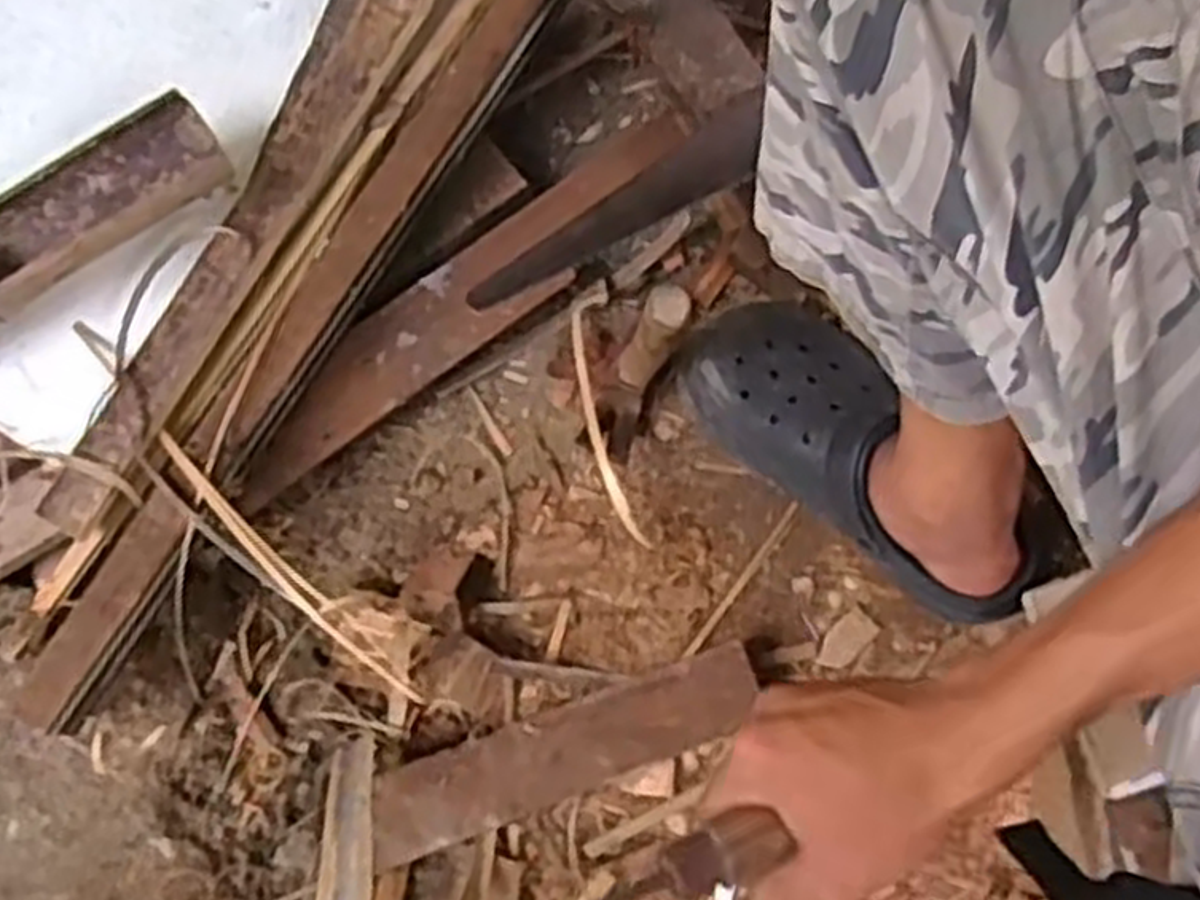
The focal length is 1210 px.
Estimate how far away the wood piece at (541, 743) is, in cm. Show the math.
Edges: (372, 827), (754, 677)
Real span ≈ 26.5 cm
Span in the image = √((754 - 372)² + (827 - 677)²) = 410 px
Depth = focal length · real span / span in the image = 1210 · 26.5 / 410 = 78.2 cm
